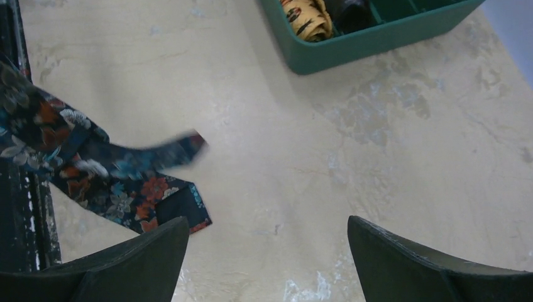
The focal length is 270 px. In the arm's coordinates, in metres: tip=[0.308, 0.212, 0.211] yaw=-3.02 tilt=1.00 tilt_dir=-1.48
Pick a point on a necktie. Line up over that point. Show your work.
Necktie: pixel (119, 188)
Going straight down, the gripper lands at: (258, 226)
Offset right in the image ~ -0.171 m
Offset up in the image ~ 0.044 m
Image right, in the arm's axes = (cos(yaw), sin(yaw)) = (cos(-3.02), sin(-3.02)) = (-0.993, -0.121)
Image up, in the arm's axes = (-sin(yaw), cos(yaw)) = (0.121, -0.993)
Move = offset right * image right + offset up * image up = -0.171 * (-0.993, -0.121) + 0.044 * (0.121, -0.993) = (0.175, -0.023) m
Target = tip + move = (0.308, 0.212) + (0.175, -0.023) = (0.483, 0.189) m
Distance to move = sqrt(0.175**2 + (-0.023)**2) = 0.177 m
Lined up before moving (within 0.02 m)? 0.177 >= 0.02, so no
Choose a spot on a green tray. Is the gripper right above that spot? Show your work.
Green tray: pixel (384, 37)
Going straight down, the gripper lands at: (258, 226)
Offset right in the image ~ 0.165 m
Offset up in the image ~ 0.242 m
Image right, in the arm's axes = (cos(yaw), sin(yaw)) = (cos(-3.02), sin(-3.02)) = (-0.993, -0.121)
Image up, in the arm's axes = (-sin(yaw), cos(yaw)) = (0.121, -0.993)
Move = offset right * image right + offset up * image up = 0.165 * (-0.993, -0.121) + 0.242 * (0.121, -0.993) = (-0.135, -0.260) m
Target = tip + move = (0.308, 0.212) + (-0.135, -0.260) = (0.173, -0.048) m
Distance to move = sqrt((-0.135)**2 + (-0.260)**2) = 0.293 m
Lined up (within 0.02 m)? 0.293 >= 0.02, so no
